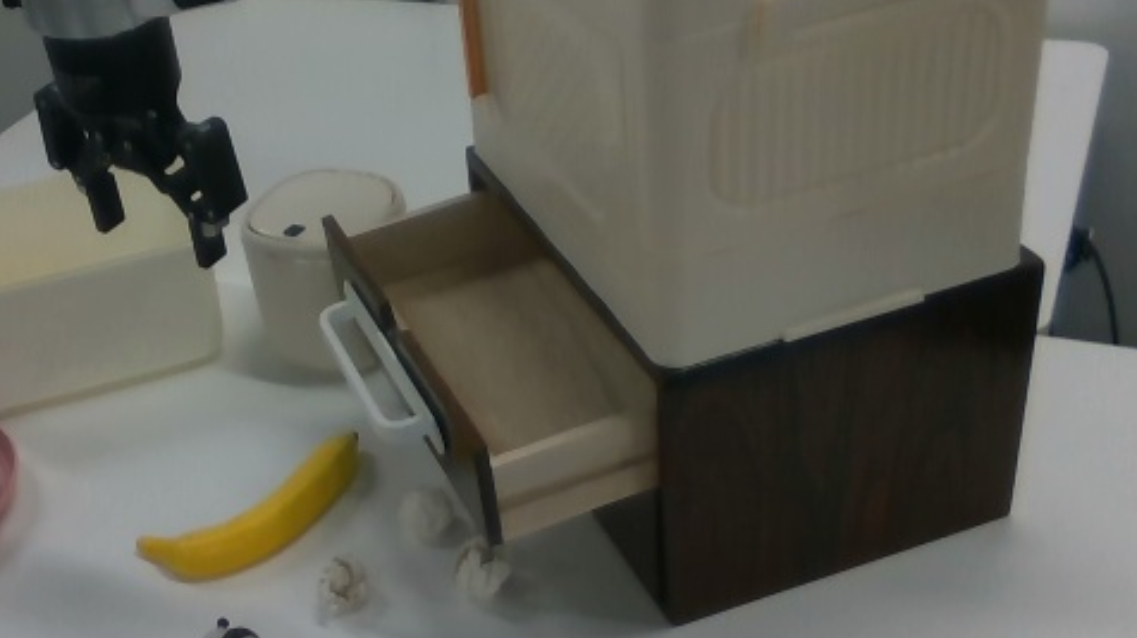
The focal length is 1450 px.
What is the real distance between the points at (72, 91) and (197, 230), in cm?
11.5
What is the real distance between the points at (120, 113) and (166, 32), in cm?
5.5
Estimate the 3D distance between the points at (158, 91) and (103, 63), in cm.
3.9
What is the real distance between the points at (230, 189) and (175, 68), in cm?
8.0
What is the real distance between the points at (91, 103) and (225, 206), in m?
0.10
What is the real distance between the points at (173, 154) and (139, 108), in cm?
4.8
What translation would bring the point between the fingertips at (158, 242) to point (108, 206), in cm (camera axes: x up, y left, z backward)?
2.5, 3.6, -1.4
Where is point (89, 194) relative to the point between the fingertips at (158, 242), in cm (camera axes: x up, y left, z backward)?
3.1, 4.5, 0.4
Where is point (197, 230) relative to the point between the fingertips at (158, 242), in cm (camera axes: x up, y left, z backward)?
0.5, -3.2, 5.0
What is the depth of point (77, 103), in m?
0.85
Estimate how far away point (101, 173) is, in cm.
95.4
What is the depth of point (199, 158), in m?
0.86
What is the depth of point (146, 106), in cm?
85.6
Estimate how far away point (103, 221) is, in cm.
96.7
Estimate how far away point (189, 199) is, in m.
0.89
